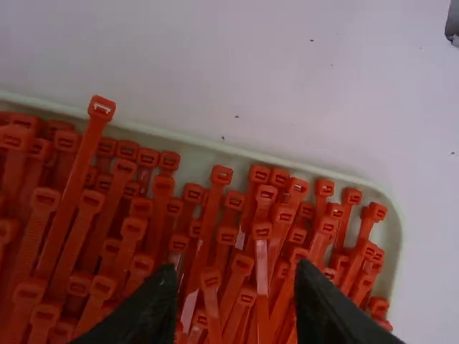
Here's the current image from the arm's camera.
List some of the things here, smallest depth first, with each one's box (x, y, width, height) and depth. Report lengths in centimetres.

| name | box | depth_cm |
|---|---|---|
| red cable tie | [1, 278, 46, 66] | 10.4 |
| red cable tie | [28, 302, 34, 42] | 10.8 |
| red cable tie | [34, 95, 81, 185] | 11.0 |
| red cable tie | [49, 130, 33, 62] | 11.3 |
| red cable tie | [73, 274, 43, 65] | 11.4 |
| red cable tie | [47, 189, 58, 113] | 11.5 |
| red cable tie | [111, 216, 37, 80] | 11.8 |
| red cable tie | [98, 238, 23, 36] | 12.0 |
| red cable tie | [200, 268, 23, 76] | 12.1 |
| red cable tie | [122, 253, 32, 45] | 12.1 |
| red cable tie | [95, 137, 23, 37] | 12.1 |
| red cable tie | [81, 159, 55, 114] | 12.3 |
| red cable tie | [115, 140, 25, 22] | 12.4 |
| red cable tie | [136, 148, 23, 48] | 12.7 |
| red cable tie | [158, 151, 23, 26] | 13.1 |
| red cable tie | [222, 286, 35, 58] | 13.1 |
| white plastic tray | [0, 91, 402, 207] | 13.6 |
| red cable tie | [270, 247, 38, 91] | 13.7 |
| red cable tie | [359, 202, 28, 37] | 14.7 |
| red cable tie | [334, 188, 28, 63] | 15.5 |

